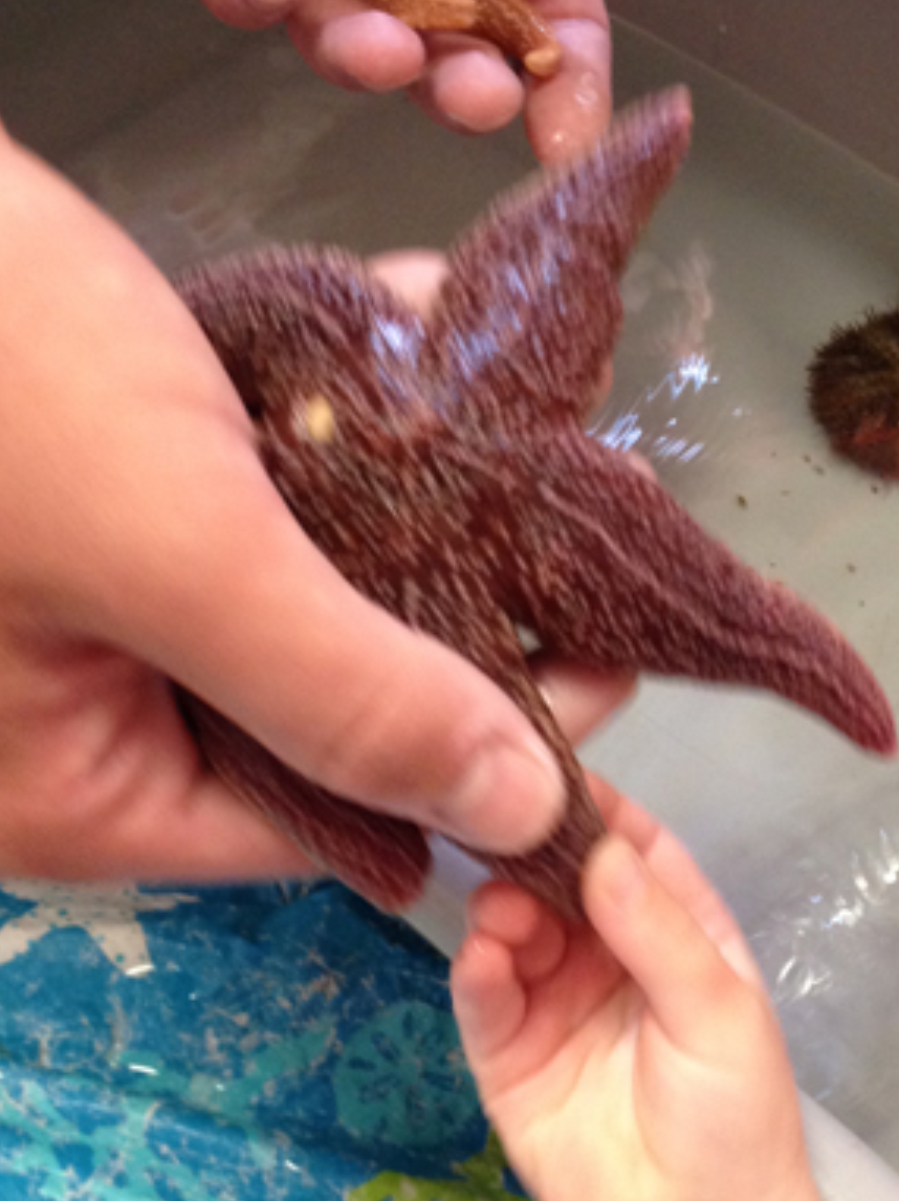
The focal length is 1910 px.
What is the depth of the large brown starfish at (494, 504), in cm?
37.8
